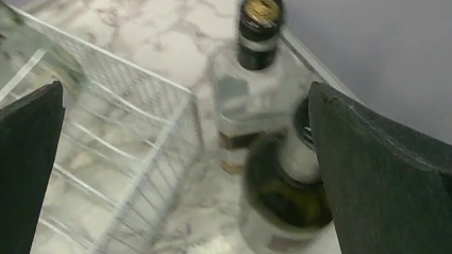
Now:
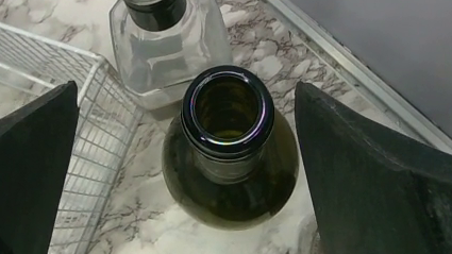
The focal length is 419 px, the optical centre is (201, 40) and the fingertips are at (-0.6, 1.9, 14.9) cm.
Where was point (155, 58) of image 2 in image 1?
[247, 94]
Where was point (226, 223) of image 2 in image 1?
[288, 228]
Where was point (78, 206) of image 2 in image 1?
[136, 224]
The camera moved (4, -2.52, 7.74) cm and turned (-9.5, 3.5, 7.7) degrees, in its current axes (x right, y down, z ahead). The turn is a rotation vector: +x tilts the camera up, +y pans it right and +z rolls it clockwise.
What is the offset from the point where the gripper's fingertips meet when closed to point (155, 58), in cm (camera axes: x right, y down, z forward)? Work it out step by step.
In image 1: (247, 94)
Lens distortion: small
Without the rotation = (247, 94) rotated by (9.5, -3.5, -7.7) degrees = (223, 19)
Disparity in x = 223 - 155 = 68 px
Pixels from centre = 223 - 201 = 22 px
Depth = (focal length * move right - pixels from centre * move ahead) / disparity = (419 * 4 - 22 * 7.74) / 68 = (1676 - 170.28) / 68 = 1505.72 / 68 = 22.1 cm
Right of the camera = (x - centre x) * depth / focal length = (155 - 201) * 22.1 / 419 = -2.4 cm
Down from the camera = (y - centre y) * depth / focal length = (58 - 40) * 22.1 / 419 = 0.9 cm
Offset = (right, down, depth) - fingertips = (-2.4, 0.9, 22.1) - (-0.6, 1.9, 14.9) = (-1.8, -1.0, 7.2) cm
Between the fingers? no
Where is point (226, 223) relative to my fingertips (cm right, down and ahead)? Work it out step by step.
In image 1: (288, 228)
Lens distortion: small
Without the rotation = (288, 228) rotated by (9.5, -3.5, -7.7) degrees = (276, 138)
Disparity in y = 138 - 223 = -85 px
Pixels from centre = 138 - 40 = 98 px
Depth = (focal length * move down - pixels from centre * move ahead) / disparity = (419 * (-2.52) - 98 * 7.74) / (-85) = (-1055.88 - 758.52) / (-85) = -1814.4 / (-85) = 21.3 cm
Right of the camera ~ 1.3 cm
Down from the camera ~ 9.5 cm
Offset = (right, down, depth) - fingertips = (1.3, 9.5, 21.3) - (-0.6, 1.9, 14.9) = (1.9, 7.6, 6.4) cm
Between the fingers? no
